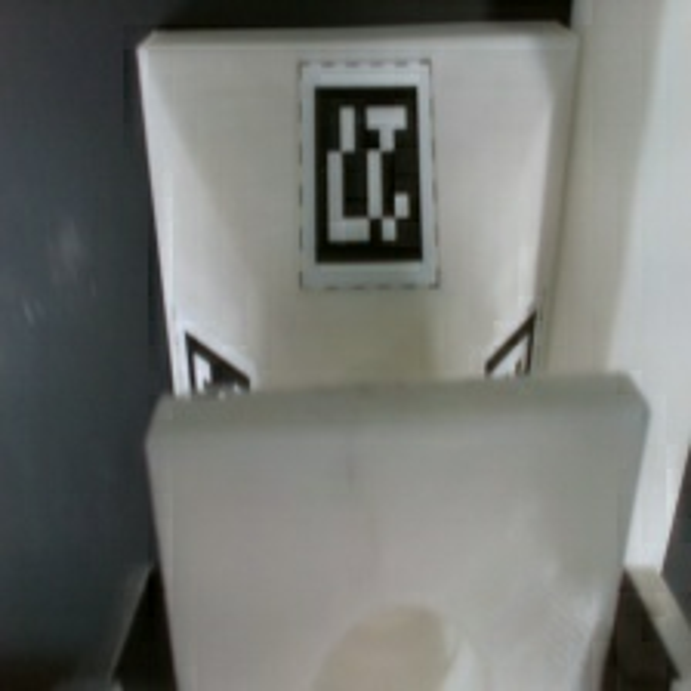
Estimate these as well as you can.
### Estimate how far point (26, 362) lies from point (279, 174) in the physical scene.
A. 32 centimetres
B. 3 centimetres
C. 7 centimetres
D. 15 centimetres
C.

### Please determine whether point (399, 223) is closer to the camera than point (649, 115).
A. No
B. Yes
A.

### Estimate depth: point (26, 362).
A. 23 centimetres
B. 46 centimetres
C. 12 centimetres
C.

